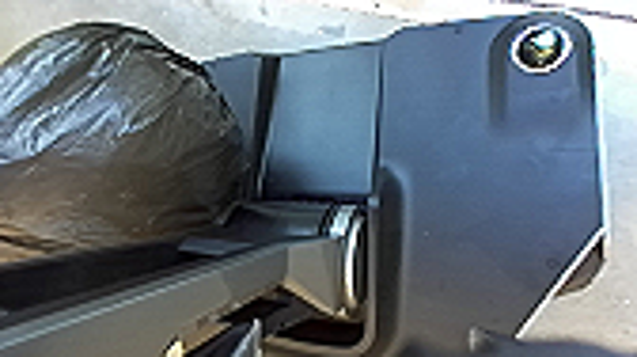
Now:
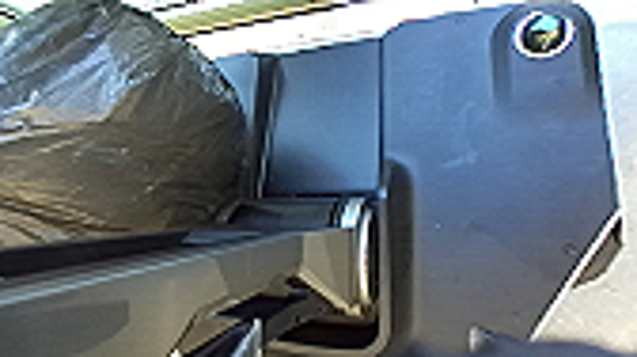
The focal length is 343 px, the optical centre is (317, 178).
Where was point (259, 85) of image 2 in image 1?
[261, 85]
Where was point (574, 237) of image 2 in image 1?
[557, 253]
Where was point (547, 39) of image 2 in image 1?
[544, 54]
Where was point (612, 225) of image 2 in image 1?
[593, 245]
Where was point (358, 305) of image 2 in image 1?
[343, 308]
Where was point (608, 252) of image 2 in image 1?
[591, 267]
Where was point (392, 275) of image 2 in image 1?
[380, 280]
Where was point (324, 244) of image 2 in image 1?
[310, 255]
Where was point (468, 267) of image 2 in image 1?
[453, 276]
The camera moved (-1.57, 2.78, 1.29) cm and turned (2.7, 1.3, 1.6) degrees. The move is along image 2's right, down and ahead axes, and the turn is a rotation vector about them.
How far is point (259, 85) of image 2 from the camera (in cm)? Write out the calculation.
In image 1: (261, 85)
Lens distortion: small
Without the rotation = (261, 85) rotated by (-2.7, -1.3, -1.6) degrees = (251, 103)
Parallax in y = 103 - 85 = 18 px
Pixels from centre = 103 - 178 = -75 px
Depth = (focal length × move down - pixels from centre × move ahead) / parallax = (343 × 2.78 - (-75) × 1.29) / 18 = (953.54 - (-96.75)) / 18 = 1050.29 / 18 = 58.3 cm
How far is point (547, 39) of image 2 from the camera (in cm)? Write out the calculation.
In image 1: (544, 54)
Lens distortion: small
Without the rotation = (544, 54) rotated by (-2.7, -1.3, -1.6) degrees = (526, 68)
Parallax in y = 68 - 39 = 29 px
Pixels from centre = 68 - 178 = -110 px
Depth = (focal length × move down - pixels from centre × move ahead) / parallax = (343 × 2.78 - (-110) × 1.29) / 29 = (953.54 - (-141.9)) / 29 = 1095.44 / 29 = 37.8 cm
